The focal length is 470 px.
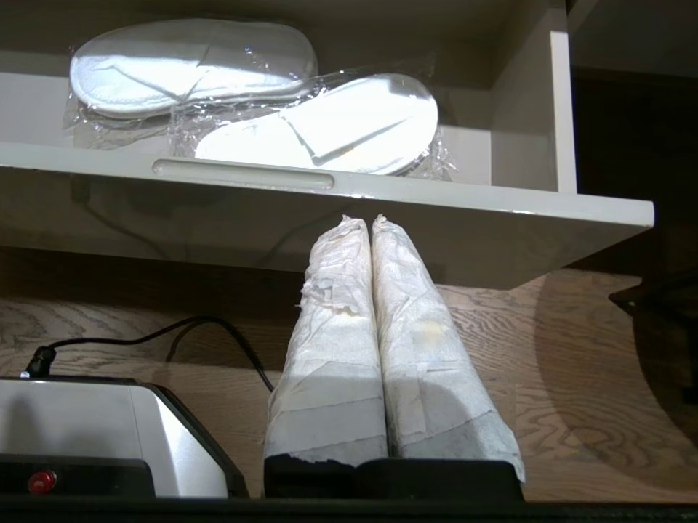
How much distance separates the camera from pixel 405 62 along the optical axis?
57.2 cm

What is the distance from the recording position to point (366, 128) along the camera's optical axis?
0.50m

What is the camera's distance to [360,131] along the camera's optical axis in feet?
1.65

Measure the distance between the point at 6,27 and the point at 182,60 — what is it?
0.806ft

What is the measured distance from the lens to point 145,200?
33.7 centimetres

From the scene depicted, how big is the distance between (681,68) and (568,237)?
0.52 m

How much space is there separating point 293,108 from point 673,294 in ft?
2.85

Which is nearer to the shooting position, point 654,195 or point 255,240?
point 255,240

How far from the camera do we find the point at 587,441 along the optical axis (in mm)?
876

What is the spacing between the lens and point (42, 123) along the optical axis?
525 mm

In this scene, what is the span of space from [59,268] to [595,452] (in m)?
1.06

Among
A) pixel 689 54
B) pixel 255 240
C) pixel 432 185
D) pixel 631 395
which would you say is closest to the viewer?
pixel 432 185

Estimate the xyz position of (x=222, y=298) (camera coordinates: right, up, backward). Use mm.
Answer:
(-245, -71, -895)

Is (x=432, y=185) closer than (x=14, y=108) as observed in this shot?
Yes

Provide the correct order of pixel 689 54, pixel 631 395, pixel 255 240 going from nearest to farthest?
pixel 255 240 → pixel 689 54 → pixel 631 395

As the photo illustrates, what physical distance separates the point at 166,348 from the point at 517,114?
705mm

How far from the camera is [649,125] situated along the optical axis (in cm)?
105.8

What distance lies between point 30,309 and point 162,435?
1.544 feet

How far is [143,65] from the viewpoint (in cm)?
50.6

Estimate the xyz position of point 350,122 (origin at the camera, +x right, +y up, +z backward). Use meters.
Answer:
(0.001, 0.148, -0.504)

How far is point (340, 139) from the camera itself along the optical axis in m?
0.50

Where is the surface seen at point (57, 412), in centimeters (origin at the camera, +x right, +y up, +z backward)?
(-37.3, -19.3, -58.1)

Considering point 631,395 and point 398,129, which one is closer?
point 398,129
